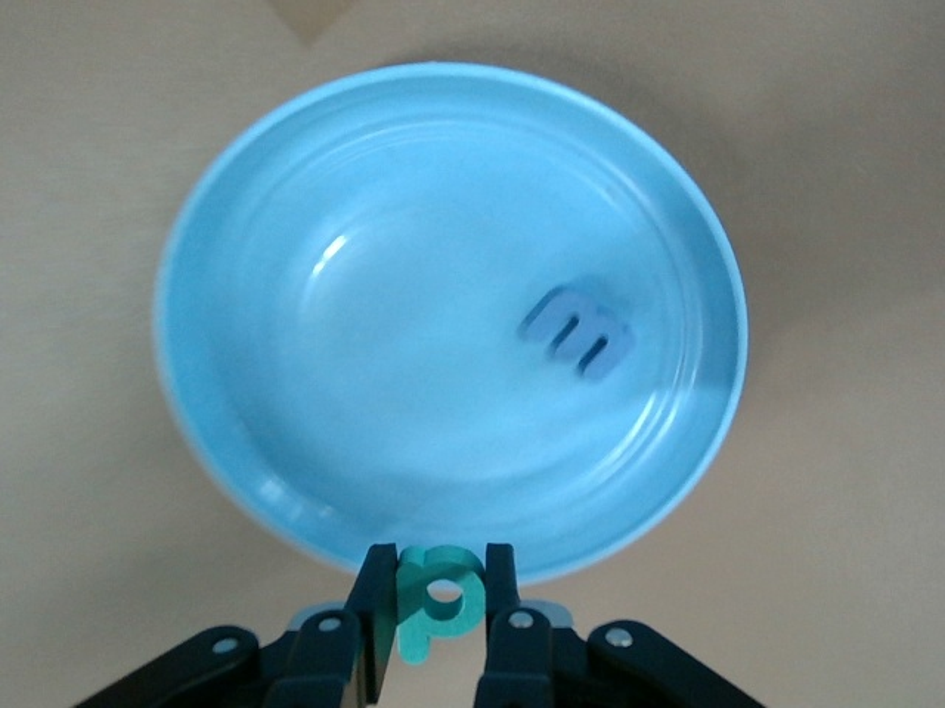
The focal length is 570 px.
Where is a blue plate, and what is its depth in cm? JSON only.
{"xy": [294, 339], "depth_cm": 21.2}
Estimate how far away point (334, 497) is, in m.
0.237
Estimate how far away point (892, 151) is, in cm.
18.0
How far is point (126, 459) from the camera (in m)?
0.245
